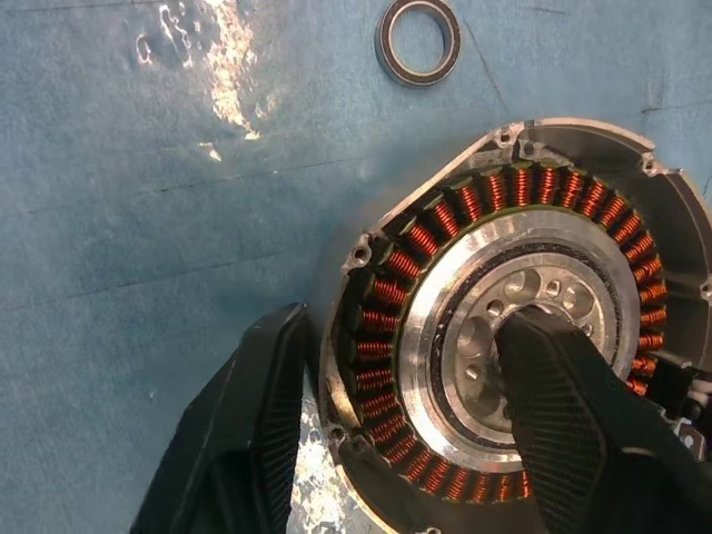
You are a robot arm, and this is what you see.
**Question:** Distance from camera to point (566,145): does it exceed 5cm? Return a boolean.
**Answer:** True

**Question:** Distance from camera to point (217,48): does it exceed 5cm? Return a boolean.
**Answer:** True

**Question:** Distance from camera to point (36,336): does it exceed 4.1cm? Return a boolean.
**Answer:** True

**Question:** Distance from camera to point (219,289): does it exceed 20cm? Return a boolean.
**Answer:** False

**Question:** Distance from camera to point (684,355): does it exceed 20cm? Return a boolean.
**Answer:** False

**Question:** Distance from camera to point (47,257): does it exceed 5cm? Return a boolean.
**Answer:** True

